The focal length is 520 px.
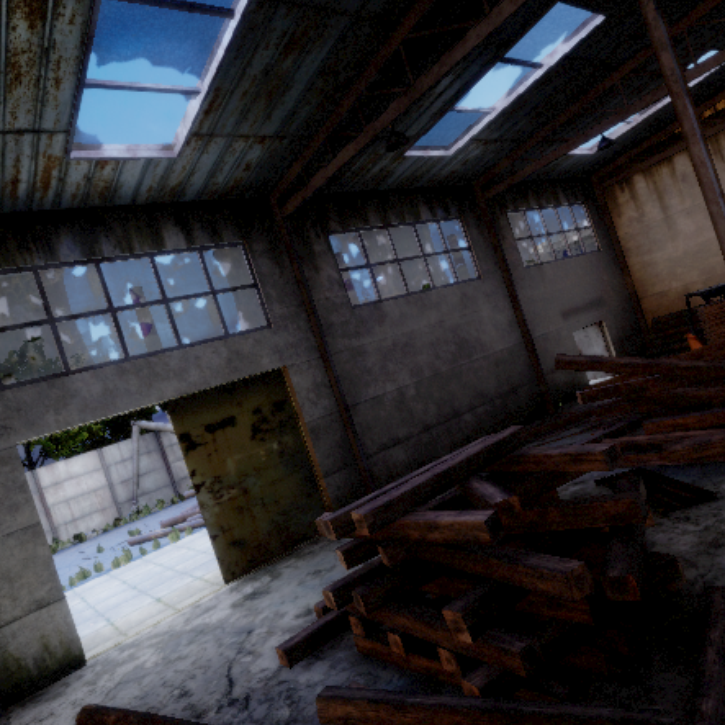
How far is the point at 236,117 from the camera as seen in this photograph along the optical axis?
9267mm

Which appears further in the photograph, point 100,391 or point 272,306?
point 272,306

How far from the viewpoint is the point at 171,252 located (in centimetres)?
1074

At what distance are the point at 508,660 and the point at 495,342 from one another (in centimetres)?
1307

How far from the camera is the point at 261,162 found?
36.2ft

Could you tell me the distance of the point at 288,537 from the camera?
11.2 metres

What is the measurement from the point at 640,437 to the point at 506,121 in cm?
882

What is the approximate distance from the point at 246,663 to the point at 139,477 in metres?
20.6

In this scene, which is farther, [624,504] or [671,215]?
[671,215]

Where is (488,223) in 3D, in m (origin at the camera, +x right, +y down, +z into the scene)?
(3.97, -4.48, 17.73)

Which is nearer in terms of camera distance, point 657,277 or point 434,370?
point 434,370

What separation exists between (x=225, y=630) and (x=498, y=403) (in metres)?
10.8

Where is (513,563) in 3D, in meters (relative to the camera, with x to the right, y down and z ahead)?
(1.31, 1.79, 4.72)

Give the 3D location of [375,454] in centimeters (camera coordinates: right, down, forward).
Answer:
(26, 227, 1289)

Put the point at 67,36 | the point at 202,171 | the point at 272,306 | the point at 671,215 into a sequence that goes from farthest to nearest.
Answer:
the point at 671,215, the point at 272,306, the point at 202,171, the point at 67,36

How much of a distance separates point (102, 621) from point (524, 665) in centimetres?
969

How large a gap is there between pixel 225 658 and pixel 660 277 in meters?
21.7

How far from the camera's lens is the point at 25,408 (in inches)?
329

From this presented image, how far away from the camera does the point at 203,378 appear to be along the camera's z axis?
10.5m

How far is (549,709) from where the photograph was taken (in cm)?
400

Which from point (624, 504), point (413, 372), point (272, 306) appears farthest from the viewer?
point (413, 372)

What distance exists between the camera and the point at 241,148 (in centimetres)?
1021

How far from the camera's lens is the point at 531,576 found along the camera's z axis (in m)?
4.55
